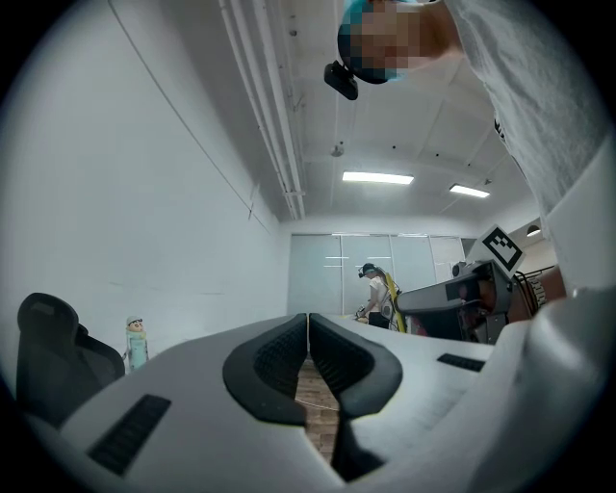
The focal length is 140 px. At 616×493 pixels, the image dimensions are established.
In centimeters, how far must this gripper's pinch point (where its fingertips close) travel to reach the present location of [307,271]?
278.2

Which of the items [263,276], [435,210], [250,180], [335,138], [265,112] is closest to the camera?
[265,112]

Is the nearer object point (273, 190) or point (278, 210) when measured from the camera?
point (273, 190)

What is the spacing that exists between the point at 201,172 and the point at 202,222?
411 mm

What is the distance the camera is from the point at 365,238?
9.679 feet

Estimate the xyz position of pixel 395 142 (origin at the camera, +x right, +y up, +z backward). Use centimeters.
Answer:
(170.2, 196.1, -218.1)

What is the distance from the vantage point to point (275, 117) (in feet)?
3.954

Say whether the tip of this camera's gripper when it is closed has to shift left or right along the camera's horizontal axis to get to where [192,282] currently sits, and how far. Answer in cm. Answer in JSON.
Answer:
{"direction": "left", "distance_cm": 85.1}

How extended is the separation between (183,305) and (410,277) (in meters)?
3.479

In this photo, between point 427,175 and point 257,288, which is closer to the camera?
point 257,288

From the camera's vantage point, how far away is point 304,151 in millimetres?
2611

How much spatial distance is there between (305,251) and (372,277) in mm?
1525

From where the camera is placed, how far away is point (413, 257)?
2.687 metres

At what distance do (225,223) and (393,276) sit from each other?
296.4 centimetres

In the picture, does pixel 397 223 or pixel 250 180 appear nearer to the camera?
pixel 250 180

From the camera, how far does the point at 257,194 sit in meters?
2.075

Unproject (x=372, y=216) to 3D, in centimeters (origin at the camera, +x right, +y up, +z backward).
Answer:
(148.8, 63.6, -308.6)

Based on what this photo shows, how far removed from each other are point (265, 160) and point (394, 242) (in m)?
3.030

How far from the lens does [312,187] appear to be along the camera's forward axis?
11.394ft

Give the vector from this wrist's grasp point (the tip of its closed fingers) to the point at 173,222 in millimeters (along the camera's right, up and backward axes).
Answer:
(-870, 192, -636)

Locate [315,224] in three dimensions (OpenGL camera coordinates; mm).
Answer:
(199, 429, -3172)

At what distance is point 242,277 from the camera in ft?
5.389

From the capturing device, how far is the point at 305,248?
3023mm

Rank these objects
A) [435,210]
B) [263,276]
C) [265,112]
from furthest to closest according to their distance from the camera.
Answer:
1. [435,210]
2. [263,276]
3. [265,112]

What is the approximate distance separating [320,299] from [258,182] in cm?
232.0

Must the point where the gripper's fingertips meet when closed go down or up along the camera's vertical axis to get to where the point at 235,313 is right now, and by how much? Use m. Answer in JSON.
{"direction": "down", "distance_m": 0.719}

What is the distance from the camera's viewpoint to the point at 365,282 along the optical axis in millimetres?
2644
